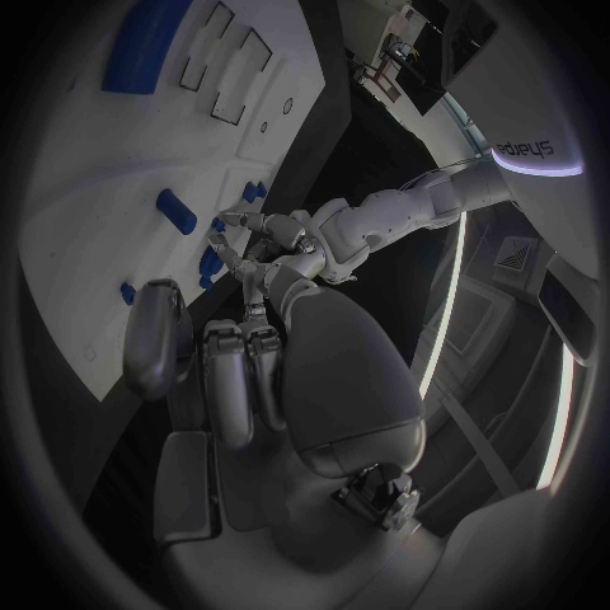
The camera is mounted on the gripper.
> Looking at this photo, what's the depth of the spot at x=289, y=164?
34.6 cm
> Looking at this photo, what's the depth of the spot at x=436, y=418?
169.5 cm
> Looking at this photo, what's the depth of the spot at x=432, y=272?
115.0 cm
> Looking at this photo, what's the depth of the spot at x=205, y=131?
11.7 cm
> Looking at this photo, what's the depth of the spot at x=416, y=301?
111.4 cm
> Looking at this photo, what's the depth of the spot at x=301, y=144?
32.9 cm
